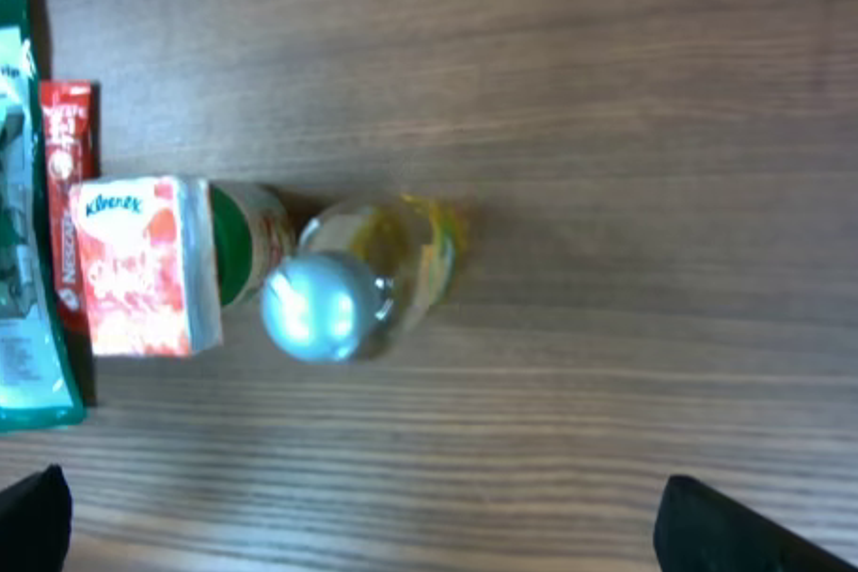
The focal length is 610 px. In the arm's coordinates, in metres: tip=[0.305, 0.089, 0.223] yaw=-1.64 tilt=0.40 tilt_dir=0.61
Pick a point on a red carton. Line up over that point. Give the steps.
Red carton: pixel (143, 266)
Going straight down, the gripper lands at: (478, 294)
Gap right in the image ≈ -0.124 m
Gap up in the image ≈ 0.021 m
Image right, in the arm's axes = (cos(yaw), sin(yaw)) = (cos(-1.64), sin(-1.64)) = (-0.069, -0.998)
Image up, in the arm's axes = (-sin(yaw), cos(yaw)) = (0.998, -0.069)
Move = gap right × image right + gap up × image up = -0.124 × (-0.069, -0.998) + 0.021 × (0.998, -0.069) = (0.030, 0.122) m
Target = tip + move = (0.305, 0.089) + (0.030, 0.122) = (0.335, 0.211) m
Distance to move = √(0.030² + 0.122²) = 0.126 m
Lined up already (within 0.02 m)? 0.126 ≥ 0.02, so no
